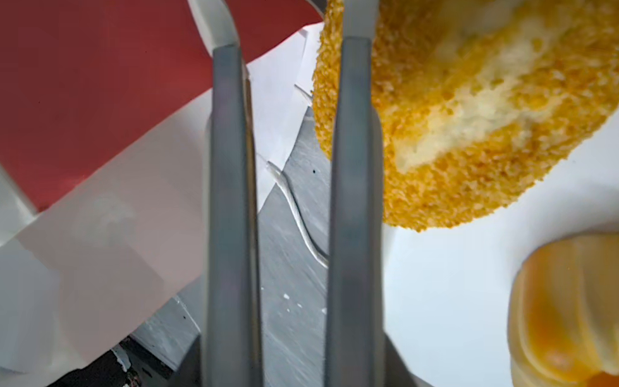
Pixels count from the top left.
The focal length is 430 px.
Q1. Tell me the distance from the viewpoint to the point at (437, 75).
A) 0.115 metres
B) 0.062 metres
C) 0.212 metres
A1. A

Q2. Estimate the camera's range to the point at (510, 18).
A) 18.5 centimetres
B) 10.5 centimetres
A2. B

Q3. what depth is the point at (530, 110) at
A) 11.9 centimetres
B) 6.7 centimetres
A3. A

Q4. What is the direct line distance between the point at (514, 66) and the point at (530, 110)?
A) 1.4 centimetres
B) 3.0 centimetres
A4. A

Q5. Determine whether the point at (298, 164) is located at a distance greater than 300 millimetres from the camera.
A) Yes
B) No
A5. B

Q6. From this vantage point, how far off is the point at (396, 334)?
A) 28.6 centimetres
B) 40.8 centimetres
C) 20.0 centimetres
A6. A

